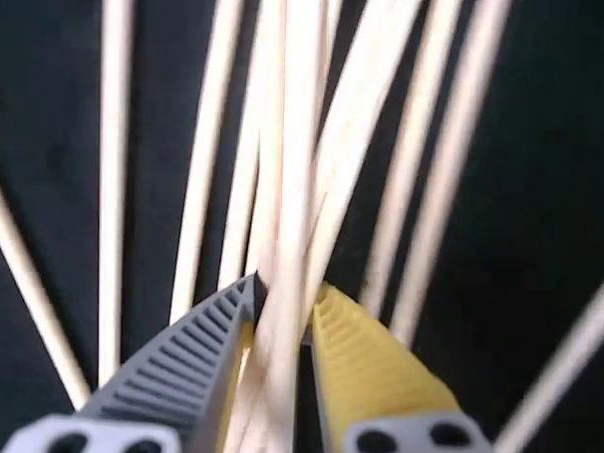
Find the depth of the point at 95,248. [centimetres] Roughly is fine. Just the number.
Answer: 12
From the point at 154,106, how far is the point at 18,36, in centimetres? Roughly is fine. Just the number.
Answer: 3
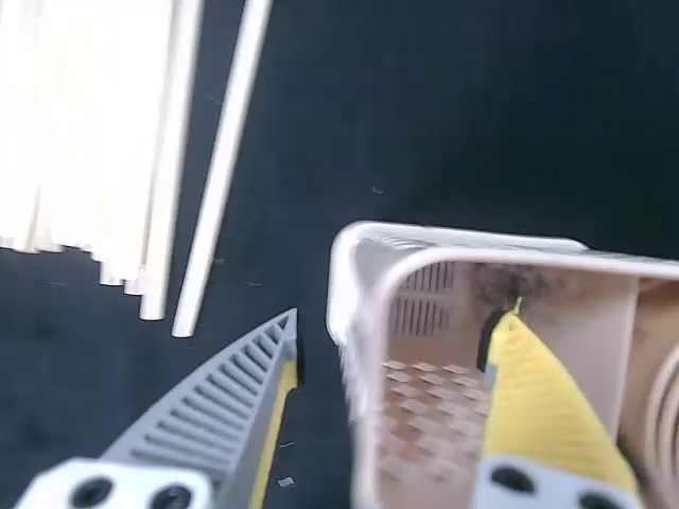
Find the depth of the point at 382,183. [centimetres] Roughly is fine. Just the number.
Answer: 26
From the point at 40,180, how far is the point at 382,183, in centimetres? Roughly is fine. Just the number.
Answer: 18
